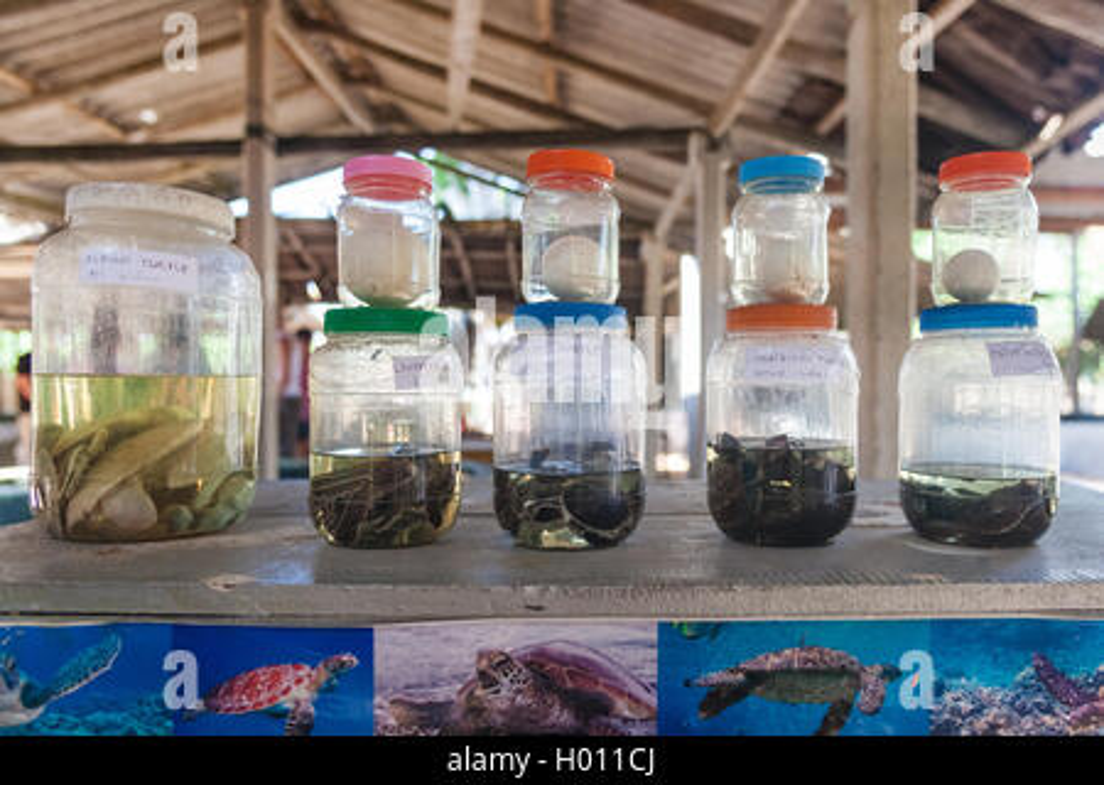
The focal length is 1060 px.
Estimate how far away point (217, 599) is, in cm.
67.3
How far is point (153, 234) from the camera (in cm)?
80.7
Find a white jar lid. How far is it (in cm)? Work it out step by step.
Position in the image: (150, 202)
Opposite edges: (67, 192), (231, 214)
Apparent size = √((231 - 67)² + (214 - 192)²) = 165 px
Actual size ≈ 12.3 cm
Distance from the camera = focal length × actual size / apparent size = 1060 × 12.3 / 165 = 79.0 cm
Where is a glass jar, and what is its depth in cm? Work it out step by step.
Position in the image: (143, 366)
Opposite edges: (141, 538), (145, 185)
Apparent size = √((145 - 141)² + (538 - 185)²) = 353 px
Actual size ≈ 26.4 cm
Distance from the camera = focal length × actual size / apparent size = 1060 × 26.4 / 353 = 79.3 cm
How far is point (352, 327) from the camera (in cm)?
74.4
